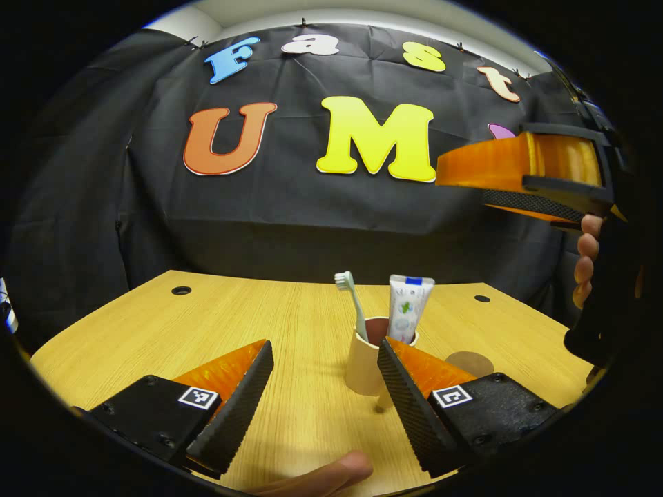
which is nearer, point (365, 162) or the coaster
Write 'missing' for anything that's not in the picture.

coaster

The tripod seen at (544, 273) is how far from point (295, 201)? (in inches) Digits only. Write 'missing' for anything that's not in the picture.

missing

